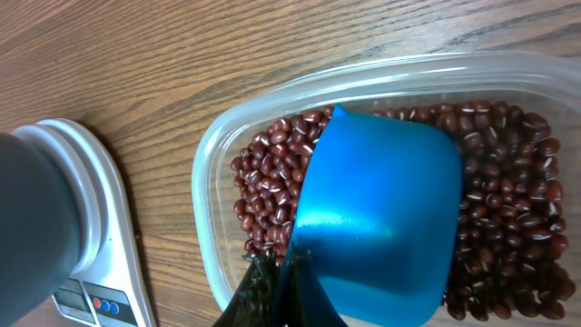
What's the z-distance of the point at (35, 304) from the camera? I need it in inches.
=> Depth: 8.7 inches.
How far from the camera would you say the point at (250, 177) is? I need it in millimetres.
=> Roughly 141 millimetres from the viewpoint.
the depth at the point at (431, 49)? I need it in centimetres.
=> 14.8 centimetres or so.
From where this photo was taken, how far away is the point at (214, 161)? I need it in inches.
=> 5.3 inches from the camera.
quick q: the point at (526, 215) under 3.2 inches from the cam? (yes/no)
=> no
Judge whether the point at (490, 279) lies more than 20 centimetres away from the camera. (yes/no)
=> no
